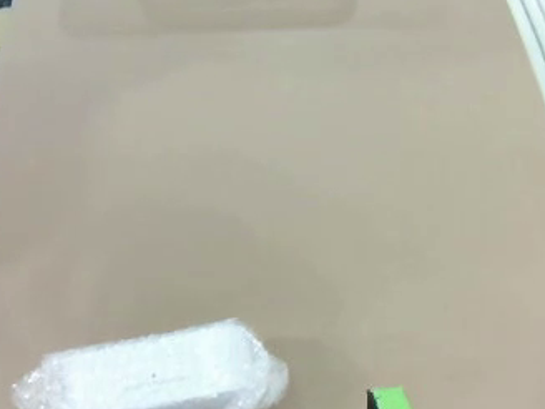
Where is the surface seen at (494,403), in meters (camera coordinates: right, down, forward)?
(0.187, 0.159, 0.459)

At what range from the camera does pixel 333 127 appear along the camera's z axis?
579mm

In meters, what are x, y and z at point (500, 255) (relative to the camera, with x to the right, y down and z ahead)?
(0.207, 0.043, 0.519)

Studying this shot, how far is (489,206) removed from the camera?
0.540 metres

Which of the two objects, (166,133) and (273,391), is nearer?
(273,391)

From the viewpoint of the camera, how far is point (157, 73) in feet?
2.004

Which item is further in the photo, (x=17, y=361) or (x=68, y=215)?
(x=68, y=215)

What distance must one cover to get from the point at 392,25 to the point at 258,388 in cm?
43.0

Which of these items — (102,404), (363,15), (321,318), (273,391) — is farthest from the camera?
(363,15)

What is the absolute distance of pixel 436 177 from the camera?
1.817 ft

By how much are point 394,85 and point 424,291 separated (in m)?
0.217

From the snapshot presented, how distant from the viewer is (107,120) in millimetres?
585

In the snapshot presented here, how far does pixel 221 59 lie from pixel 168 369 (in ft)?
1.137

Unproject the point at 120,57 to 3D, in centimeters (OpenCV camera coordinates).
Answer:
(-16.0, -16.0, 62.2)

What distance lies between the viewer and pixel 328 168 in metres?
0.558

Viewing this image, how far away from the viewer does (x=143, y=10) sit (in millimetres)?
655

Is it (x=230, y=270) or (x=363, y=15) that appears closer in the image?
(x=230, y=270)

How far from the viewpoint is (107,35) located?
63.8cm

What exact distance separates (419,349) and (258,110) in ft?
0.893

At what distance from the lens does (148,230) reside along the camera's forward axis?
1.737 feet

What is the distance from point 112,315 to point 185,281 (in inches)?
2.71

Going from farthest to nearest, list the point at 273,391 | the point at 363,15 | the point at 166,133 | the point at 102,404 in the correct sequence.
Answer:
the point at 363,15
the point at 166,133
the point at 273,391
the point at 102,404

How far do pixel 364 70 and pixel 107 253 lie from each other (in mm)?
316
